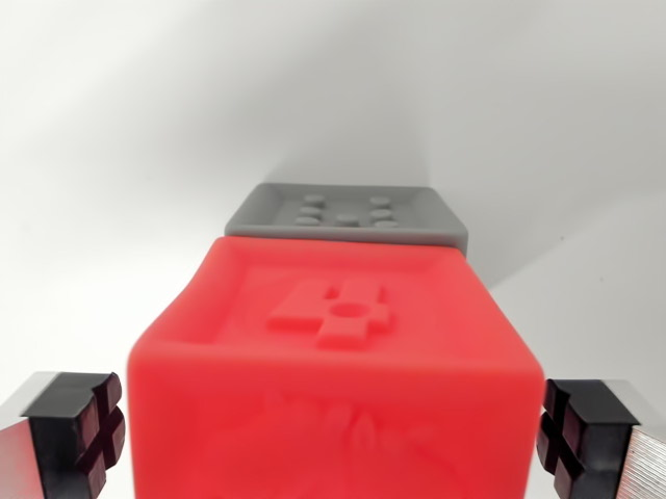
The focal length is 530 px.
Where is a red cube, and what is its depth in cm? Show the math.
Location: (313, 369)
Endpoints: (129, 368), (539, 368)
Span in pixels = 539 - 129 = 410 px
Actual span ≈ 5.4 cm
Distance from the camera = focal length * actual span / span in pixels = 530 * 5.4 / 410 = 7.0 cm
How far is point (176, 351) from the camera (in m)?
0.067
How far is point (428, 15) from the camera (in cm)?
15.1
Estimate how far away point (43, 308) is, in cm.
18.1
